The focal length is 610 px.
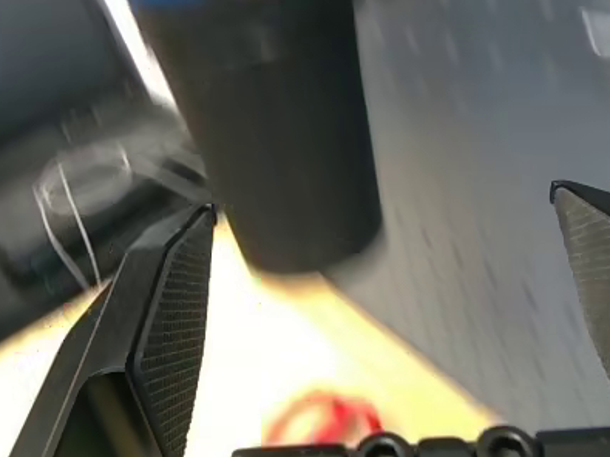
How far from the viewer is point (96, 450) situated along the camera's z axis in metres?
0.085

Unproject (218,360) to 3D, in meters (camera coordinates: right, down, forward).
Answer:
(-0.072, 0.111, 0.532)

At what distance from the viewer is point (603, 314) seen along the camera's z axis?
106 millimetres

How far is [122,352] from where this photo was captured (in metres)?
0.087

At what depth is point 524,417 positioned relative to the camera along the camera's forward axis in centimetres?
37.5

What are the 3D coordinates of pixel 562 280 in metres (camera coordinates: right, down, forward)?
(0.116, 0.023, 0.267)

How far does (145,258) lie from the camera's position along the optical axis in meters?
0.105

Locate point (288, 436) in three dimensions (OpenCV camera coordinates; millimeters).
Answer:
(-11, 149, 452)

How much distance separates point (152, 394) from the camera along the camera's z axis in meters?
0.091

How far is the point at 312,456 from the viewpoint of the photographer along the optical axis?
6.5 cm

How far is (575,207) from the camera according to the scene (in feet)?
0.383

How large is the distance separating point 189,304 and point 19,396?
53.4 centimetres

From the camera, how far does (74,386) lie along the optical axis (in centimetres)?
8.2
